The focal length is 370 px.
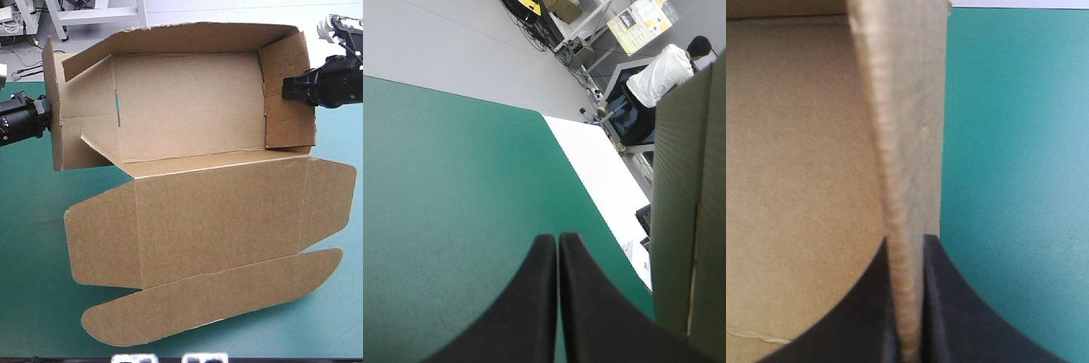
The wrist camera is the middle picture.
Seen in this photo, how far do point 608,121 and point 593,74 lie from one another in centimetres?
87.5

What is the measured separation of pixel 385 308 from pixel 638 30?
4197mm

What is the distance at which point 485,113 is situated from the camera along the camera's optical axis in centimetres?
81.9

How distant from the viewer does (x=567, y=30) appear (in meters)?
4.626

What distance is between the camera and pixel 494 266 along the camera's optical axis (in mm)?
583

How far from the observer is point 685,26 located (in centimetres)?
384.6

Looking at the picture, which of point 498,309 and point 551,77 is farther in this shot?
point 551,77

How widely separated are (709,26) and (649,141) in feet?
4.239

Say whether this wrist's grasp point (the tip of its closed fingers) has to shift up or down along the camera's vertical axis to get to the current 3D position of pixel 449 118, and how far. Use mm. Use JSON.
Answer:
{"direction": "up", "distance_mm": 145}

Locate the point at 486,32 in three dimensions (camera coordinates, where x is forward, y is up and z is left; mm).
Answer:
(3418, 1374, 533)

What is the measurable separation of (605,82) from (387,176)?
4414 millimetres

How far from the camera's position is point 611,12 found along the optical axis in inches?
168.97

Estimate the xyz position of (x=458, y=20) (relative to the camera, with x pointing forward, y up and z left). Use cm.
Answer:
(312.7, 135.7, 72.2)

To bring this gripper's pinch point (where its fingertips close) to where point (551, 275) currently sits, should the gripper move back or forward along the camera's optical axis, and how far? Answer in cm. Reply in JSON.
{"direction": "back", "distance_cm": 2.8}

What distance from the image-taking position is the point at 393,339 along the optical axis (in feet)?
1.362

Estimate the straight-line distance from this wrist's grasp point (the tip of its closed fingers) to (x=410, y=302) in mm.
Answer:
386

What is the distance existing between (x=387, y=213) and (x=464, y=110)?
331 mm

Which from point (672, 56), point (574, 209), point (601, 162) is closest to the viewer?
point (574, 209)

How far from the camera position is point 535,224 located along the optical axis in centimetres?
72.3

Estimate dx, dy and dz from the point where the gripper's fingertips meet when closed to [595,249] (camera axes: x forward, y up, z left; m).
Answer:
(0.723, -0.126, -0.110)

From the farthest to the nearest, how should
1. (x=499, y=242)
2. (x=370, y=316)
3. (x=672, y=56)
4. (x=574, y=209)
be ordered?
(x=672, y=56), (x=574, y=209), (x=499, y=242), (x=370, y=316)

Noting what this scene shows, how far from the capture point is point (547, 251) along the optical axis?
0.103 m

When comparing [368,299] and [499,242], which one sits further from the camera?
[499,242]

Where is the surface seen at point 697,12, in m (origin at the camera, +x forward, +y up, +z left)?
(3.748, 1.734, -1.559)

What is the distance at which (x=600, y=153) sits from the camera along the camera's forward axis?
1.731 meters

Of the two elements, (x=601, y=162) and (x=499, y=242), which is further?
(x=601, y=162)

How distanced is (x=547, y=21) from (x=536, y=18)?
227 mm
